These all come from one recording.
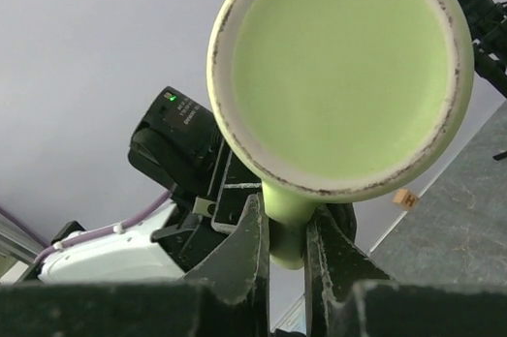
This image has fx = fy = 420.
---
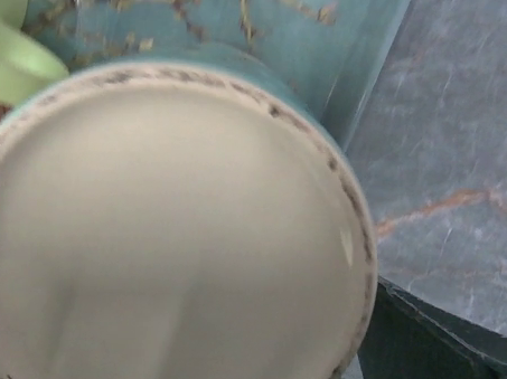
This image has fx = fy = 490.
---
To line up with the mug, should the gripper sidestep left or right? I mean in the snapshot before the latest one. right
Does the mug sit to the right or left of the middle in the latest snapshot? left
